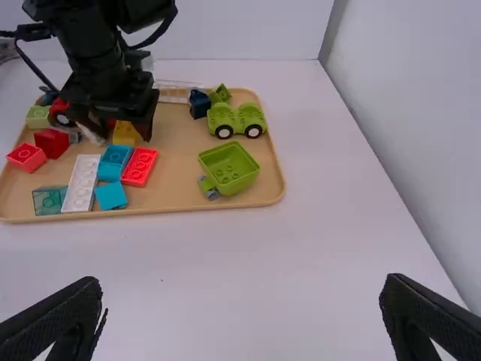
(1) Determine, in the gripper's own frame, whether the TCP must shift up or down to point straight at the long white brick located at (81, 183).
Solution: Go down.
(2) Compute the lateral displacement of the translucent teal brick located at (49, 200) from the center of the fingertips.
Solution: 0.242 m to the left, roughly.
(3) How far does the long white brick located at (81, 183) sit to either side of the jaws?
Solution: It comes to 0.214 m to the left.
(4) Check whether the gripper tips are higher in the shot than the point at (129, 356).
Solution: Yes.
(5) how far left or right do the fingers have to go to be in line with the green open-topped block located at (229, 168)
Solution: Should be 0.019 m to the left.
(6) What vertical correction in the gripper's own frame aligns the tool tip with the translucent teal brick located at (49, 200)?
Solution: It's 0.106 m down in the gripper's frame.
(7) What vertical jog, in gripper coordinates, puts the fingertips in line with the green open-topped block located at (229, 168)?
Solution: Move the gripper 0.088 m down.
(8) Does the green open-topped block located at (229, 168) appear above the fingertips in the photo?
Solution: Yes.
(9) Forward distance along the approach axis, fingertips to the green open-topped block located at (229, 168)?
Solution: Approximately 0.312 m.
